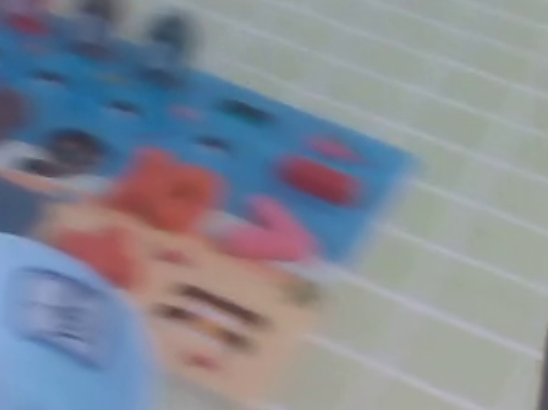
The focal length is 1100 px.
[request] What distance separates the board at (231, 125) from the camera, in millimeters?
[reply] approx. 480 mm
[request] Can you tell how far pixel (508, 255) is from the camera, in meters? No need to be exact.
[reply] approx. 0.45 m
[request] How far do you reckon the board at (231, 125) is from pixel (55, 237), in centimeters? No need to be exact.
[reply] approx. 11 cm
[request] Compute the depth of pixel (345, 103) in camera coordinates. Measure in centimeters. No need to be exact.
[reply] approx. 52 cm
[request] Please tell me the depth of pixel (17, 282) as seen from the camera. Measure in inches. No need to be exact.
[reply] approx. 13 in
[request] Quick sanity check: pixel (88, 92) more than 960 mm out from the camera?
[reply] no
